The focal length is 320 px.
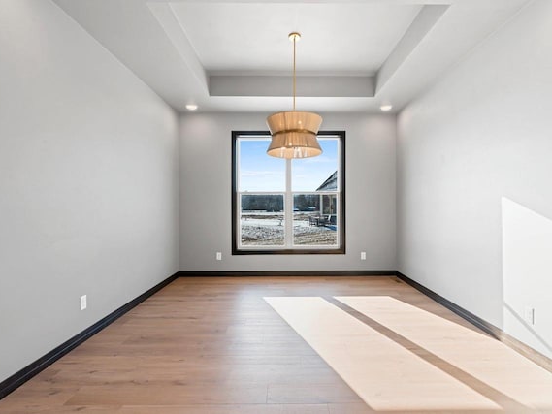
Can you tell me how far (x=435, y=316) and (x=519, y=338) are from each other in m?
0.86

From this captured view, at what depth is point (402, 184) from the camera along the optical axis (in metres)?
4.86

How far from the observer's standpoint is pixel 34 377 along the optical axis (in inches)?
86.2

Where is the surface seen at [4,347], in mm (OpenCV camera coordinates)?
(-1648, 856, 1993)

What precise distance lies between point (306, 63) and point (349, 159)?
1728mm

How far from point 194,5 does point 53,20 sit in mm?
1120

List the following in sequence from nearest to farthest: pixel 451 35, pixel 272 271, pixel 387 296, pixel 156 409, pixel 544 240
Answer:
1. pixel 156 409
2. pixel 544 240
3. pixel 451 35
4. pixel 387 296
5. pixel 272 271

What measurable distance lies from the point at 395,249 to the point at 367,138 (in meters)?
1.89

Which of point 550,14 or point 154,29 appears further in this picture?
point 154,29

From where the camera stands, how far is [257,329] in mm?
2968

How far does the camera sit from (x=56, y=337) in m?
2.45

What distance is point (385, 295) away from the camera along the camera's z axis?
13.3 ft

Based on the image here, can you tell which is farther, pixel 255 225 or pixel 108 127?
pixel 255 225

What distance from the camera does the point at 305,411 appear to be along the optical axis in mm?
1759

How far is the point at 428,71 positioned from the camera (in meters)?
3.49

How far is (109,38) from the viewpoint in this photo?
9.47 ft

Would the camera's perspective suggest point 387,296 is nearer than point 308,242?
Yes

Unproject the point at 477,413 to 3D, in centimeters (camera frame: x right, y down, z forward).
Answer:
(112, 114, 171)

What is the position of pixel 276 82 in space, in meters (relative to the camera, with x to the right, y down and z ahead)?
(0.02, -1.68, 4.30)

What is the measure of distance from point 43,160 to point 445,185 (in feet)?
12.5

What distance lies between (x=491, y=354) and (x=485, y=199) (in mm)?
1326

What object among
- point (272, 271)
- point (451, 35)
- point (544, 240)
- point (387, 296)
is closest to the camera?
point (544, 240)

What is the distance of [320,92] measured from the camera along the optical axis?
4.35 metres
